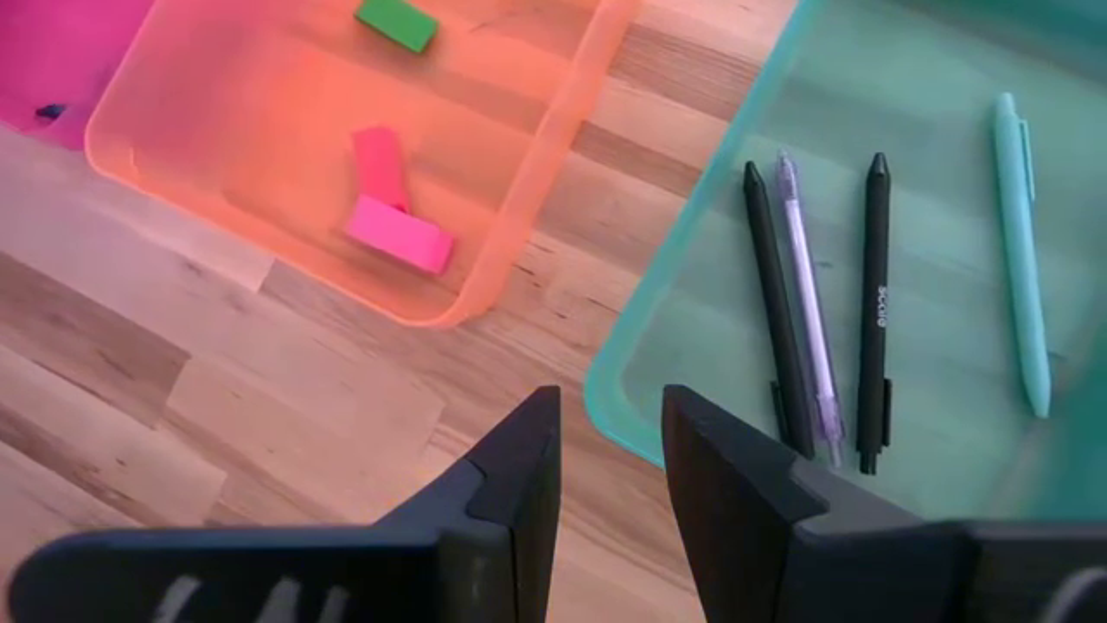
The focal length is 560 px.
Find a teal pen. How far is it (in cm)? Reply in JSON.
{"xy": [1012, 135], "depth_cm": 25.5}
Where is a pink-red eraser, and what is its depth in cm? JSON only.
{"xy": [383, 227], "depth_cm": 27.7}
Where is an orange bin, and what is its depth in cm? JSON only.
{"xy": [251, 80], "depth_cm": 30.9}
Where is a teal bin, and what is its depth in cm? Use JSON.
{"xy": [889, 70], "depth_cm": 27.0}
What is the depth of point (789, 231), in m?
0.261
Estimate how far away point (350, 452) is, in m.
0.279
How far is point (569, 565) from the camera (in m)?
0.262
